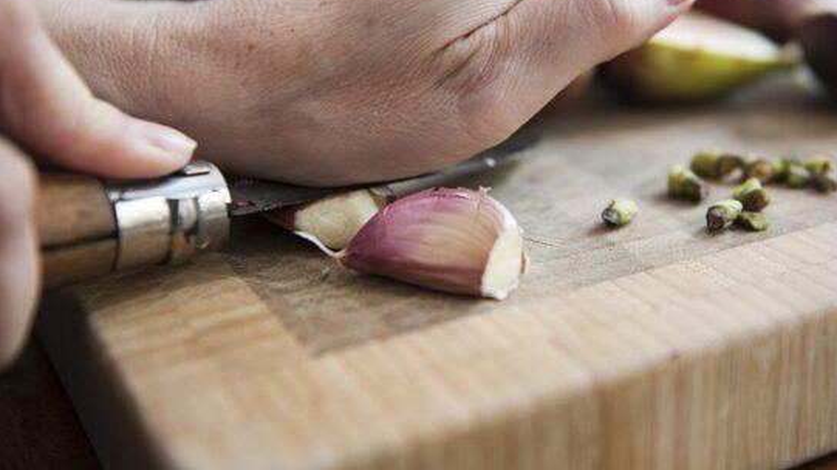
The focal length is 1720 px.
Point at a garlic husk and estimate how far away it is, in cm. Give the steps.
Location: (443, 243)
Edges: (353, 238), (522, 248)
Span in pixels = sqrt((522 - 353)^2 + (248 - 238)^2) = 169 px
Actual span ≈ 2.9 cm
Distance = focal length * actual span / span in pixels = 1720 * 2.9 / 169 = 29.5 cm
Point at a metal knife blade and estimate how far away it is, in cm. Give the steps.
Location: (399, 187)
Edges: (229, 203), (536, 141)
Span in pixels = sqrt((536 - 229)^2 + (203 - 141)^2) = 313 px
Actual span ≈ 5.8 cm
Distance = focal length * actual span / span in pixels = 1720 * 5.8 / 313 = 31.9 cm
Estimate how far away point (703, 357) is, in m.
0.274
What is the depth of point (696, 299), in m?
0.288
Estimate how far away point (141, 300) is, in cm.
29.0
